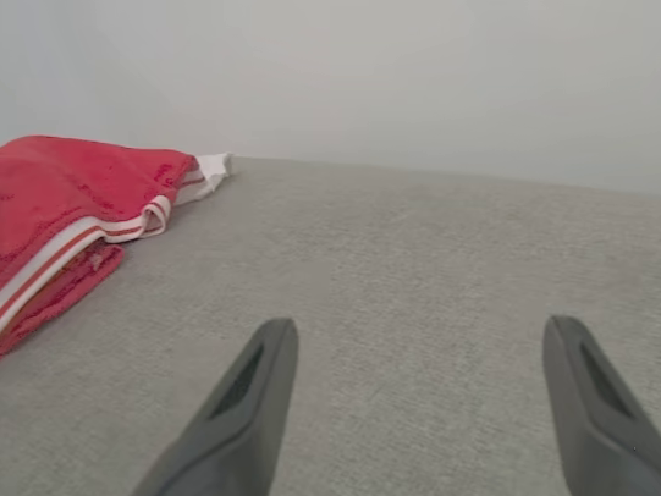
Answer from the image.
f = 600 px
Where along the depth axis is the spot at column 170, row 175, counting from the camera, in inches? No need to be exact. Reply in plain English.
Along the camera's viewing axis, the spot at column 170, row 175 is 18 in out.
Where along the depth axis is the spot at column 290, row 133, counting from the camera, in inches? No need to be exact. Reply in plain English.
Along the camera's viewing axis, the spot at column 290, row 133 is 28 in out.
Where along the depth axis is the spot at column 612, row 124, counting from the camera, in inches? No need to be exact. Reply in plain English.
Along the camera's viewing axis, the spot at column 612, row 124 is 19 in out.
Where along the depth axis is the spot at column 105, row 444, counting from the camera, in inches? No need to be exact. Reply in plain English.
Along the camera's viewing axis, the spot at column 105, row 444 is 11 in out.
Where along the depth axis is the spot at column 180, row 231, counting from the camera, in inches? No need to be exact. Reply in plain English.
Along the camera's viewing axis, the spot at column 180, row 231 is 17 in out.
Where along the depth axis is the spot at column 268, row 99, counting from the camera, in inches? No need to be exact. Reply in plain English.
Along the camera's viewing axis, the spot at column 268, row 99 is 28 in out.
